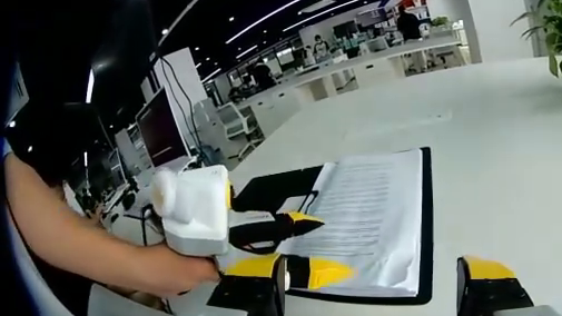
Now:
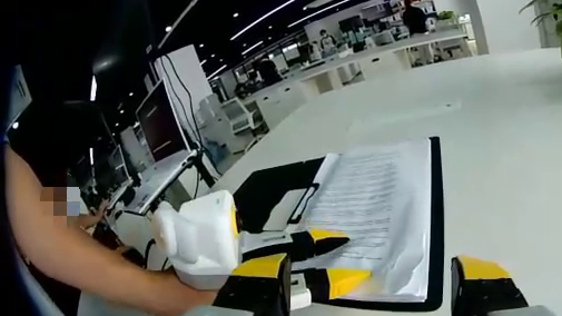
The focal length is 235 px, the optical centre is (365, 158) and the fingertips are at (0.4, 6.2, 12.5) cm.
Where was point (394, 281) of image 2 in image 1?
[387, 278]
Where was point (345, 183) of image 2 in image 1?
[341, 188]
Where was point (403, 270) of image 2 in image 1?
[395, 268]
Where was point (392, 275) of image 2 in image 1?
[384, 272]
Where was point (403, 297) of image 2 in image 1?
[396, 292]
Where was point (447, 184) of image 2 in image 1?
[437, 190]
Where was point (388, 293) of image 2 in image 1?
[382, 288]
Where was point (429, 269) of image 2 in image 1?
[419, 267]
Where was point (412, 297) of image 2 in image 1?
[404, 292]
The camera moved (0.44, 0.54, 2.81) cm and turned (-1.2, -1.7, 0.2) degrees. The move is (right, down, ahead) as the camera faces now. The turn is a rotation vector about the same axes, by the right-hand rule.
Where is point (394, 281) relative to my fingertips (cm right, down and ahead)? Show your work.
In image 1: (387, 278)
Lens distortion: too large to triangulate
Depth ≈ 19.9 cm
Right of the camera ≈ 2.8 cm
Down from the camera ≈ 11.6 cm
From the fingertips = (right, down, depth) - fingertips = (2.8, 11.6, 19.9) - (0.4, 6.2, 12.5) = (2.4, 5.4, 7.4) cm
Between the fingers? no
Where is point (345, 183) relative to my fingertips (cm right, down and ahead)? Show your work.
In image 1: (341, 188)
Lens distortion: small
With the camera's turn undone = (341, 188) rotated by (1.2, 1.7, -0.2) degrees = (348, 183)
Disparity in x = 348 - 345 = 3 px, too small to triangulate
Depth ≈ 37.7 cm
Right of the camera = (x - centre x) · depth / focal length = (345 - 365) · 37.7 / 235 = -3.2 cm
Down from the camera = (y - centre y) · depth / focal length = (183 - 158) · 37.7 / 235 = 4.0 cm
From the fingertips = (right, down, depth) - fingertips = (-3.2, 4.0, 37.7) - (0.4, 6.2, 12.5) = (-3.6, -2.2, 25.2) cm
Between the fingers? no
